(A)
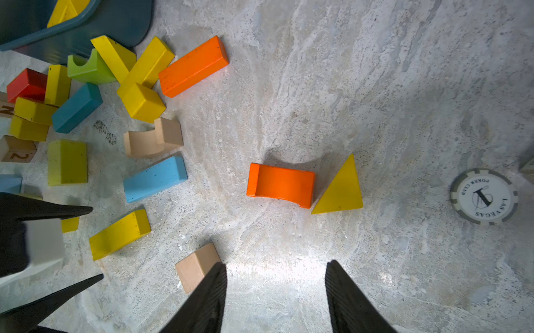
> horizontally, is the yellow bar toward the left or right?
left
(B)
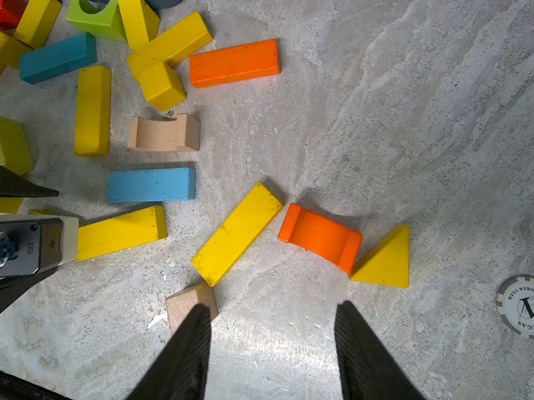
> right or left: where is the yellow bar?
left
